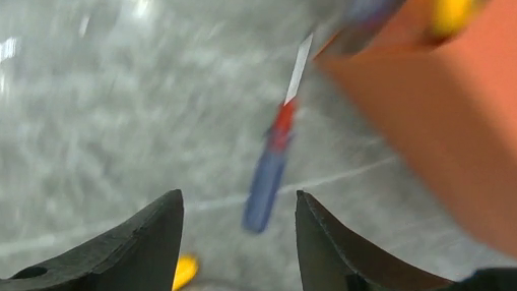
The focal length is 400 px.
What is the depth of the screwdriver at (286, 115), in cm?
31.0
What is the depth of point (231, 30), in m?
0.29
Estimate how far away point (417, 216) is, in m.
0.36
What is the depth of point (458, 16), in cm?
22.4
